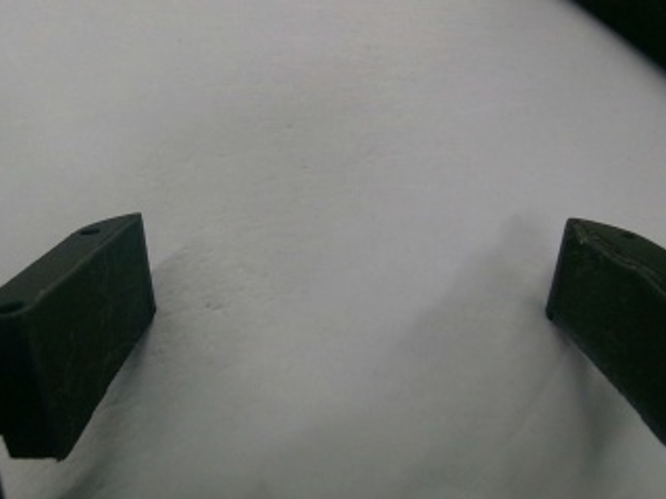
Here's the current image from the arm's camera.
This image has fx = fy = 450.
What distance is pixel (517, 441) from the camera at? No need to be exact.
9 centimetres

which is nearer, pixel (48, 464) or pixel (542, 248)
pixel (48, 464)

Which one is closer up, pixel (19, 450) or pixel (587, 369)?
pixel (19, 450)

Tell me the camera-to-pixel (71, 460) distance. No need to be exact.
8 centimetres

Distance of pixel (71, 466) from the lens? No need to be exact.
8 centimetres

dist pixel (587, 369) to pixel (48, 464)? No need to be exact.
11 centimetres

